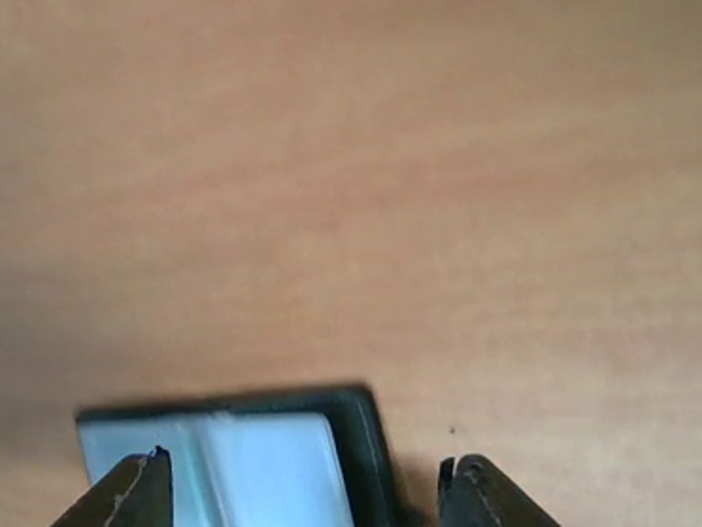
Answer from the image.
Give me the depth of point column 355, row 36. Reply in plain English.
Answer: Estimated at 0.218 m.
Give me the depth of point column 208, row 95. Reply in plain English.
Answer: Estimated at 0.252 m.
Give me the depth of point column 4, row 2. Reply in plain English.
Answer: Estimated at 0.301 m.
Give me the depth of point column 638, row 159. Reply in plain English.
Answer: Estimated at 0.186 m.
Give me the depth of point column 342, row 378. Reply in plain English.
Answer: Estimated at 0.246 m.
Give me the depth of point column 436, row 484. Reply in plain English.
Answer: Estimated at 0.235 m.
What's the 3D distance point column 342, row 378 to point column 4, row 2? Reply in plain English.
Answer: About 0.214 m, straight-line.
